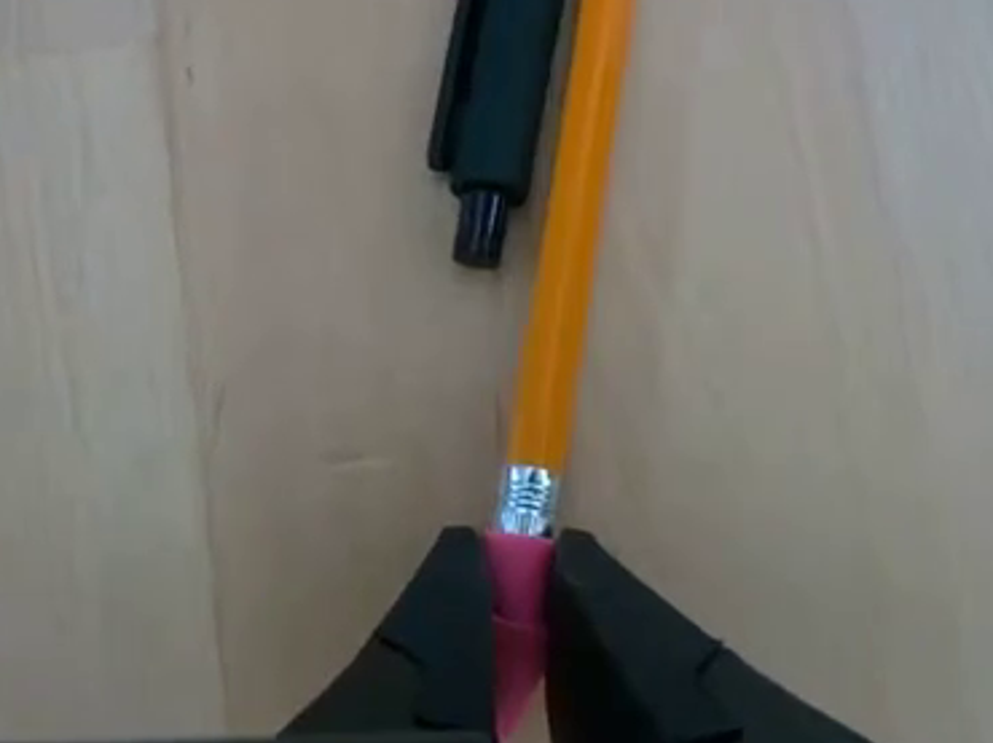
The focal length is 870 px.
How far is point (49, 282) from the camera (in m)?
0.097
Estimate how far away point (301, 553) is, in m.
0.097
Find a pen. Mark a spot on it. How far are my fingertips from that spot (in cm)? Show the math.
Where the fingertips would meet: at (530, 581), depth ≈ 11.0 cm
Pen: at (492, 87), depth ≈ 9.8 cm
Forward = object depth - fingertip depth = 9.8 - 11.0 = -1.2 cm
Right of the fingertips ≈ -0.5 cm
Down from the fingertips ≈ -5.8 cm
Total distance = sqrt(forward^2 + right^2 + down^2) = sqrt((-1.2)^2 + (-0.5)^2 + (-5.8)^2) = 5.9 cm
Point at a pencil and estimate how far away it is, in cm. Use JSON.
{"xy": [567, 234], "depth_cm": 9.5}
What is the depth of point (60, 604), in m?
0.096
